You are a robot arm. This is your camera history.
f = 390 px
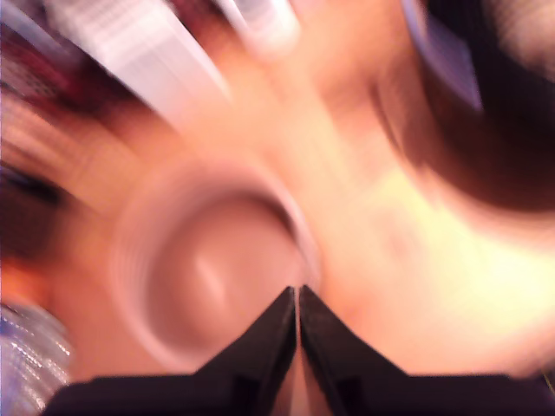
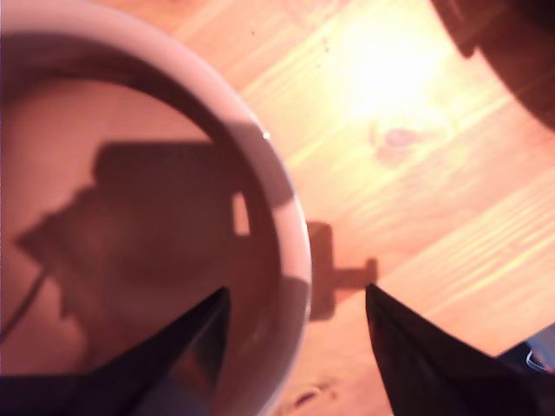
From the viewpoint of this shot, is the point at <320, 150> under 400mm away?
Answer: Yes
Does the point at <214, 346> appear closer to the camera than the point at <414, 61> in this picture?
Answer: Yes
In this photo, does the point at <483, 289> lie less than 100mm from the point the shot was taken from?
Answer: No
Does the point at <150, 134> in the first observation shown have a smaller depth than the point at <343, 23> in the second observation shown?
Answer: No
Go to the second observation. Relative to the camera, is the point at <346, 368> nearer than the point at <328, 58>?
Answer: No
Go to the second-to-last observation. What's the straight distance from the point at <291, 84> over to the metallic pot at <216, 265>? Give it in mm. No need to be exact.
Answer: 212mm
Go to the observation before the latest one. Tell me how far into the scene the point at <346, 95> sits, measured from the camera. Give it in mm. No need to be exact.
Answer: 407mm
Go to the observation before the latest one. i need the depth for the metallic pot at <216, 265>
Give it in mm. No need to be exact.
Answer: 407mm
